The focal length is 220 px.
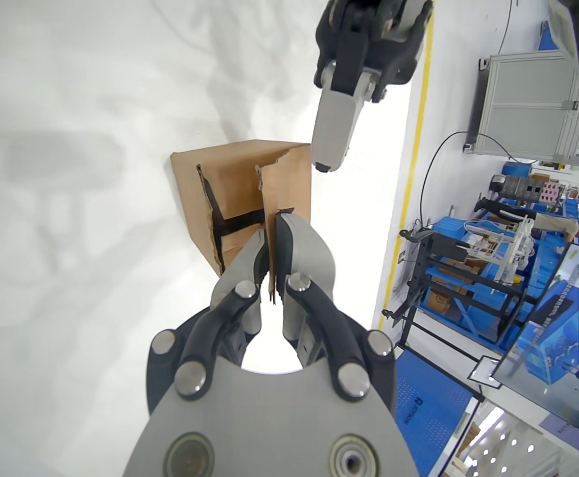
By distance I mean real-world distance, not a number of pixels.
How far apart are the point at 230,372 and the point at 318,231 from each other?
0.265 m

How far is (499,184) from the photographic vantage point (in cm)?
410.1

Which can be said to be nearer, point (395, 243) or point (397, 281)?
point (395, 243)

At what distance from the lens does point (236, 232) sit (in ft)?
0.456

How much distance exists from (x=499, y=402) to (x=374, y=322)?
177.9 centimetres

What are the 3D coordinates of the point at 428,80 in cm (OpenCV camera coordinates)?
(111.9, -113.4, 151.9)

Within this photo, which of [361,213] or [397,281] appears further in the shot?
[397,281]

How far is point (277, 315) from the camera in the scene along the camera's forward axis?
332 millimetres

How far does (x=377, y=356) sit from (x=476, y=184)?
4.549 metres

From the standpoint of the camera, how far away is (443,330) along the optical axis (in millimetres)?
2692

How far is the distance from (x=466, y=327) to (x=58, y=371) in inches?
138.09

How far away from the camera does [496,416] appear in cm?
274.6

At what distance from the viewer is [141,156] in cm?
16.9

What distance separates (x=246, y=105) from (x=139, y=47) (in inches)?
3.44

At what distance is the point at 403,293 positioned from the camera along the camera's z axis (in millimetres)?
2668

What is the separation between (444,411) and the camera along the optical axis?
7.937 ft

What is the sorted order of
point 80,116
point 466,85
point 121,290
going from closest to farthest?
point 80,116, point 121,290, point 466,85

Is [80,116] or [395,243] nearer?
[80,116]

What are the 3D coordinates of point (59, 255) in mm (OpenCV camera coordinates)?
(-166, 18, 161)

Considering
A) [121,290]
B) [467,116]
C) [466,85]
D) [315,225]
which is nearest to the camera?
[121,290]

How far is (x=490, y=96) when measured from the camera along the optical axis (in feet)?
6.830

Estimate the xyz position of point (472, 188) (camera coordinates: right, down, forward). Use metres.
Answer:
(2.976, -0.667, 3.155)

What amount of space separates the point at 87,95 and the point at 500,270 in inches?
111.34
